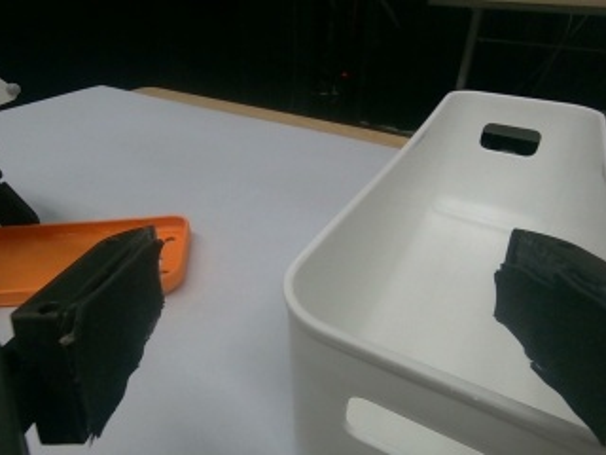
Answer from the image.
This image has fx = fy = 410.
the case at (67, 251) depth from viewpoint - 28 centimeters
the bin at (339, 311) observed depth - 19 centimeters
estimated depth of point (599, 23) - 152 centimeters
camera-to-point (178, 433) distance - 18 centimeters
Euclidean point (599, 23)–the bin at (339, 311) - 186 centimeters
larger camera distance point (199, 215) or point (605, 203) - Point (199, 215)
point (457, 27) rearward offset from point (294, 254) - 133 centimeters
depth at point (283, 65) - 154 centimeters
